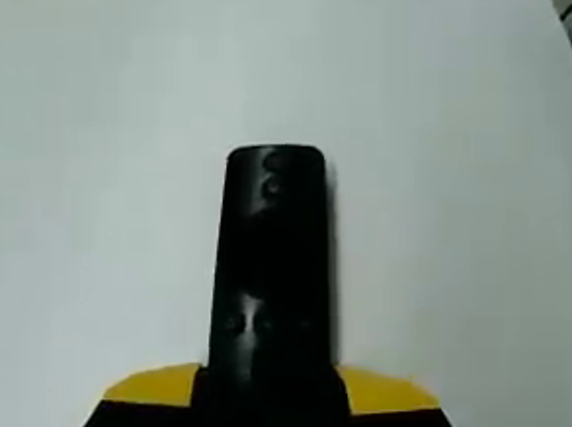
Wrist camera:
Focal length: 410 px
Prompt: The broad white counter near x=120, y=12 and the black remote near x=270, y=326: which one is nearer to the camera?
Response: the black remote

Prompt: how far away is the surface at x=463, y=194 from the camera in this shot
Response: 16.1 cm

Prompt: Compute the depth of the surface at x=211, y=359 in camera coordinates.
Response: 11.3 cm

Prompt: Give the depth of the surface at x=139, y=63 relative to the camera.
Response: 19.5 cm

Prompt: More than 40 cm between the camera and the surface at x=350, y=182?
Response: nope

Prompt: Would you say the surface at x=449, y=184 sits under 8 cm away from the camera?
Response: nope

